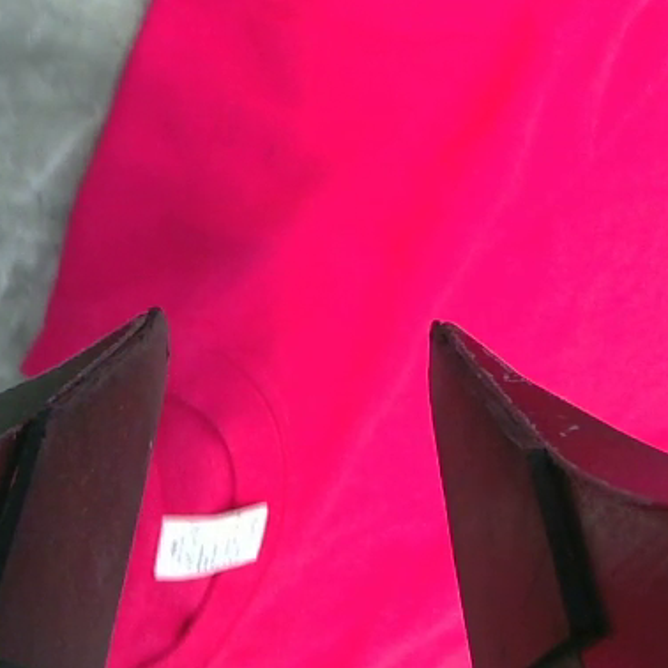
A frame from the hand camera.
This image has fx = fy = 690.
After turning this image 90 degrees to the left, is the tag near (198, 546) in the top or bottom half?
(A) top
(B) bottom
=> B
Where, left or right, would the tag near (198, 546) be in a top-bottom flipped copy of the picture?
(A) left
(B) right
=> A
